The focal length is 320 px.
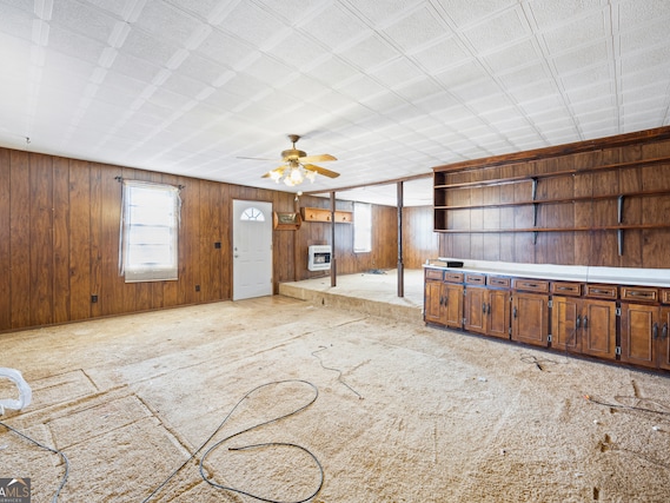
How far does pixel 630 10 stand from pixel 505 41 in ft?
1.91

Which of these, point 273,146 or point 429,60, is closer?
point 429,60

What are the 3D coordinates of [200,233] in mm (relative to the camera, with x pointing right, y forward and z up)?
(-2643, 6210, 347)

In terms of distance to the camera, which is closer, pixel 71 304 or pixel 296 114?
pixel 296 114

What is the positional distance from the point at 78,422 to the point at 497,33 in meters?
3.81

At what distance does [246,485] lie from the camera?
1.69 meters

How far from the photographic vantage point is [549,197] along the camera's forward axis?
4.20 metres

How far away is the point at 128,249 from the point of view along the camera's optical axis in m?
5.34

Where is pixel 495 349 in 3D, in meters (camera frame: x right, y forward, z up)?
(1.93, 3.83, -1.18)

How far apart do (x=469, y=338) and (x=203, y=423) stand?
3.37 meters

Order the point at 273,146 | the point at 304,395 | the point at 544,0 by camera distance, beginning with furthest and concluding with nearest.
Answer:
the point at 273,146 > the point at 304,395 > the point at 544,0

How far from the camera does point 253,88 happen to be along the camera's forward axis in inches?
101

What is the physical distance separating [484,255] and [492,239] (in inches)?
10.2

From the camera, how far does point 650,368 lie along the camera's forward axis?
3132 millimetres

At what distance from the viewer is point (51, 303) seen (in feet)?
15.2

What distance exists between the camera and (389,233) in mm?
10862

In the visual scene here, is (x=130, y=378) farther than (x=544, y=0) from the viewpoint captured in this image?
Yes

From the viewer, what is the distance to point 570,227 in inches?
153

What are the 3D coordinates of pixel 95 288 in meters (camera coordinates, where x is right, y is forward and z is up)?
(-3.83, 5.03, -0.59)

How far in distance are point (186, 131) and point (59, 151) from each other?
2.34 m

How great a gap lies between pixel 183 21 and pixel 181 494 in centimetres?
256

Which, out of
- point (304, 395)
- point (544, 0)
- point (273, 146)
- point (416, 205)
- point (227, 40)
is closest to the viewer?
point (544, 0)

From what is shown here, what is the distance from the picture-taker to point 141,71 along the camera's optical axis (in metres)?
2.31
